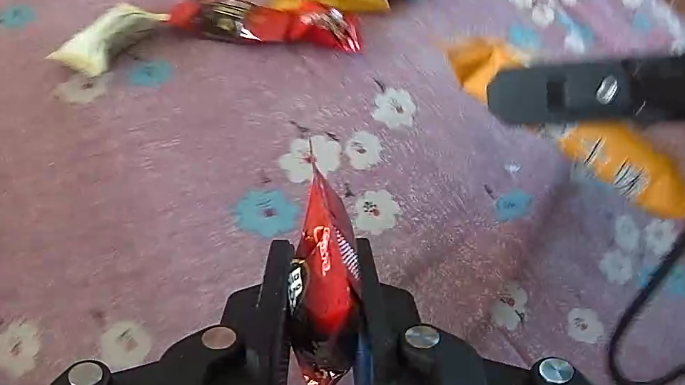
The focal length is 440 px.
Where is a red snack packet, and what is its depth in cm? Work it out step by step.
Location: (325, 268)
Edge pixels: (288, 286), (359, 289)
Size in pixels = sqrt((359 - 288)**2 + (289 - 286)**2) = 71 px
Real size ~ 1.6 cm
Depth = focal length * real size / size in pixels = 440 * 1.6 / 71 = 9.9 cm
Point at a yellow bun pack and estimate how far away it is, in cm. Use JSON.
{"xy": [615, 152], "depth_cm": 10.7}
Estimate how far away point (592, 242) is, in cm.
16.7
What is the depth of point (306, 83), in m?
0.20
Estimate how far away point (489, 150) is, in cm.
19.3
